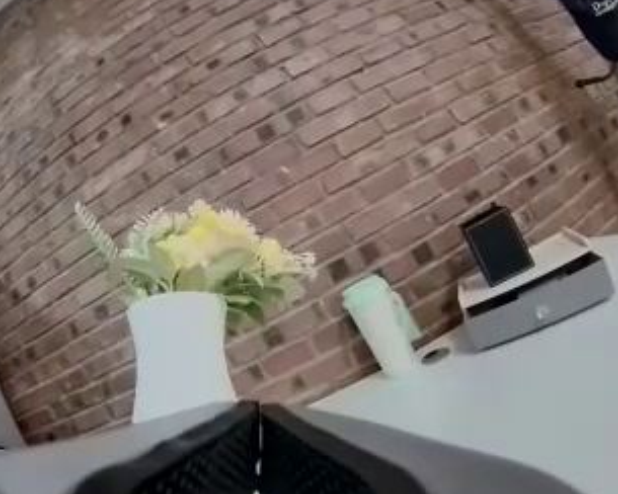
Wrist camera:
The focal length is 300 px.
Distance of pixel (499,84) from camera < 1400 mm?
Yes
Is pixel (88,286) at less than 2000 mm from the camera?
Yes
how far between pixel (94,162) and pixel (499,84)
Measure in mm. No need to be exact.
1118
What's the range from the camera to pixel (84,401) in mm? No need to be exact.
630
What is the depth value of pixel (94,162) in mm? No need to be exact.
678
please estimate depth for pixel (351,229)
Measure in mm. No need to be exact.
695
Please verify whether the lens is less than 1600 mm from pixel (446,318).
Yes
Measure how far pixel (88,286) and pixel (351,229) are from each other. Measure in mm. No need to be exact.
676
